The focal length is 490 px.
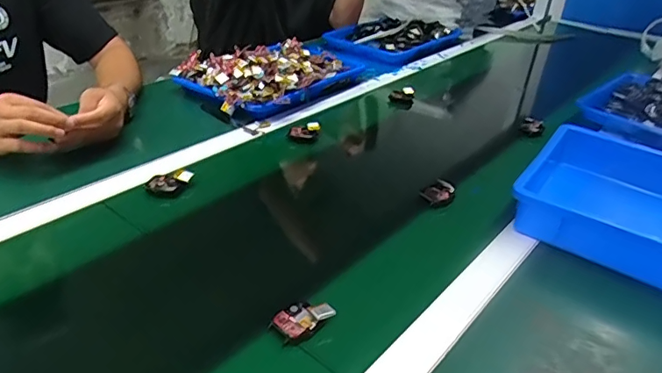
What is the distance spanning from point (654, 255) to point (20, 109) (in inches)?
29.65

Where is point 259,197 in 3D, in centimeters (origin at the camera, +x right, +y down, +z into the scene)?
(-18.2, 2.9, 125.6)

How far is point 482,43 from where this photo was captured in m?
1.47

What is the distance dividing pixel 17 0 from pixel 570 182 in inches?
37.79

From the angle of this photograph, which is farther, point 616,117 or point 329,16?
point 329,16

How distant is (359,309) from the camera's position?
2.537 feet

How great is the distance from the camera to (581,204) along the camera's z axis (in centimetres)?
75.2

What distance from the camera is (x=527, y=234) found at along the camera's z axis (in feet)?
1.97

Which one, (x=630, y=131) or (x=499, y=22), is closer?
(x=630, y=131)

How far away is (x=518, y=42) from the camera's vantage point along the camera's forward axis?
1.49 meters

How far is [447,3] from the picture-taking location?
4.377ft

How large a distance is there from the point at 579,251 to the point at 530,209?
0.227 ft

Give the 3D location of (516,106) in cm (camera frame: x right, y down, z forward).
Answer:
(69.5, -29.9, 184.6)

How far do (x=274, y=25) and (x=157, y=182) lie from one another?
2.358 feet

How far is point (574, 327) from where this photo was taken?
48.7 cm

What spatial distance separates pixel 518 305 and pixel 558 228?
11.5cm

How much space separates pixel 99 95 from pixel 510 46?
1.23 meters

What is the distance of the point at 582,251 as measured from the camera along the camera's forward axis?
55.6cm

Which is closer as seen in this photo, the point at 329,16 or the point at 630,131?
the point at 630,131

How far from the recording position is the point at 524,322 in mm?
481

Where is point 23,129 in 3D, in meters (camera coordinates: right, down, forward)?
(-0.388, -0.072, 0.616)

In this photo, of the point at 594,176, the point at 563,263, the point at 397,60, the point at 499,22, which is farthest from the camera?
the point at 499,22

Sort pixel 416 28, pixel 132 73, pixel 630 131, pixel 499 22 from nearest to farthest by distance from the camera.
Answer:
pixel 630 131, pixel 132 73, pixel 416 28, pixel 499 22
